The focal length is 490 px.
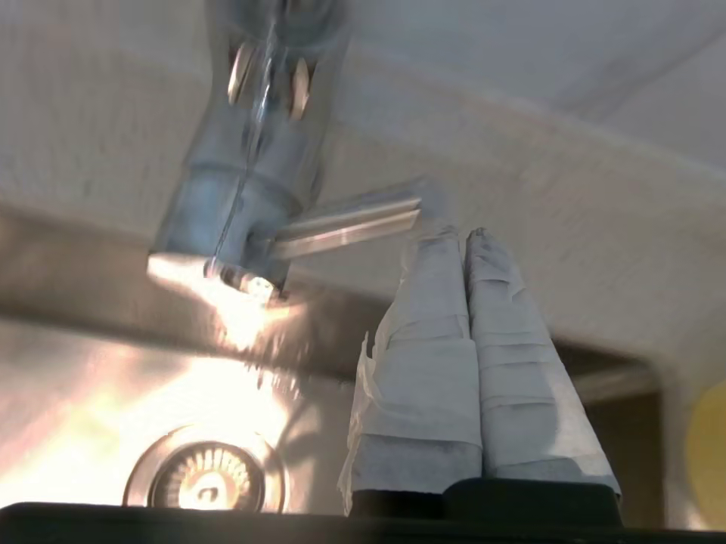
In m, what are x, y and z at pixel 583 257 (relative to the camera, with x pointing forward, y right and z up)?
(0.299, 0.141, 0.010)

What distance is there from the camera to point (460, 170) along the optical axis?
11.56 inches

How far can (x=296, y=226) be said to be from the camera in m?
0.180

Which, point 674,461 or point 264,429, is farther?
point 264,429

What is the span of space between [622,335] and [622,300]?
2.3 centimetres

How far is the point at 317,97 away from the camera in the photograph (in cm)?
17.6

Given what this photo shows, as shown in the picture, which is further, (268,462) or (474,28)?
(268,462)

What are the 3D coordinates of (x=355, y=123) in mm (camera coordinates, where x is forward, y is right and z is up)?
(284, -4, 86)

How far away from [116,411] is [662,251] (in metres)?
0.431

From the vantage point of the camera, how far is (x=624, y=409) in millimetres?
314

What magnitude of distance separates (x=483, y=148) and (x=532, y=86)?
4.9 cm

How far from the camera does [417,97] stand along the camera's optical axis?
0.264 metres

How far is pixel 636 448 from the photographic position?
301 millimetres

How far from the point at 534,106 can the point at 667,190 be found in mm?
114

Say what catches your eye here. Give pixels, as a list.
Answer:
- lever (350, 219)

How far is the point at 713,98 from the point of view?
0.232 metres

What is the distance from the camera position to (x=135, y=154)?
0.819 ft
